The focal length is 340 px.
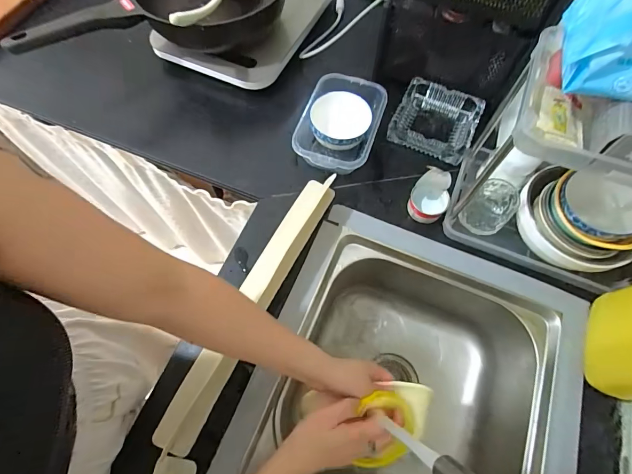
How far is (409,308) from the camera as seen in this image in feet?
2.31

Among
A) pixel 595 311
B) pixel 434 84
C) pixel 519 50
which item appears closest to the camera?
pixel 595 311

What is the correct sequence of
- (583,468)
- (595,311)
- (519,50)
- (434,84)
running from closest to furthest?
(583,468)
(595,311)
(519,50)
(434,84)

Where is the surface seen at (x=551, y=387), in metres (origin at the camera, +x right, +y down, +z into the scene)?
(0.346, 0.221, 0.505)

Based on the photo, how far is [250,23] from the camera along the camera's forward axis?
639 millimetres

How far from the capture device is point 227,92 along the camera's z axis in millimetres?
733

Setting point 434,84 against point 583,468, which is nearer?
point 583,468

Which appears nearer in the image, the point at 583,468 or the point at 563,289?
the point at 583,468

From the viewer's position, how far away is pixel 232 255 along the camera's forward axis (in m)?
0.58

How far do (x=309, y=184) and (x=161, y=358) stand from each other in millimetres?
393

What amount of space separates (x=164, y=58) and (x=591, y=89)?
743mm

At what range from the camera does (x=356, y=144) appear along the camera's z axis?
2.085 ft

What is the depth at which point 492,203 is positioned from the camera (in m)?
0.59

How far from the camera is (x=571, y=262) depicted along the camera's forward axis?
1.707 feet

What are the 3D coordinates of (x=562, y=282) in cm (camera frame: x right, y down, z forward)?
(39.1, 7.1, 54.5)

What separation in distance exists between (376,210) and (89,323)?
1.511 feet

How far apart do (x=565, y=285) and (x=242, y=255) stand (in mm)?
524

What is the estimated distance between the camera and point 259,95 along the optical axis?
72.2cm

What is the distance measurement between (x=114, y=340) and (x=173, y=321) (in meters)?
0.17

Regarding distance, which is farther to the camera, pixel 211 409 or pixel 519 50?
pixel 519 50

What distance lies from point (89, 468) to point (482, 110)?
0.79m

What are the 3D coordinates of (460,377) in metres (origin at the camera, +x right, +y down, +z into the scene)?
(0.275, 0.267, 0.653)

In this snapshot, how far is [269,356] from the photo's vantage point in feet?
1.33
